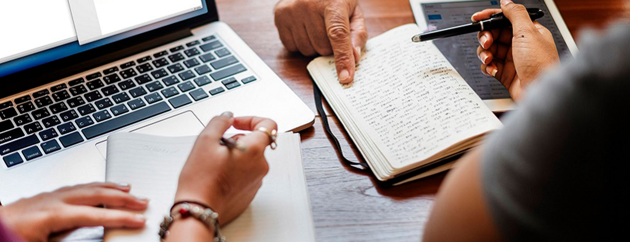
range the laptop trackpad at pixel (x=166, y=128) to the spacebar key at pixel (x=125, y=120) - 40 mm
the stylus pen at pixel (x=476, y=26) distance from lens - 897 mm
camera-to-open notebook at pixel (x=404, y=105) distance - 839 mm
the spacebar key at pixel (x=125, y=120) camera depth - 835 mm
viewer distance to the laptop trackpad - 831 mm
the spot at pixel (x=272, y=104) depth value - 856 mm
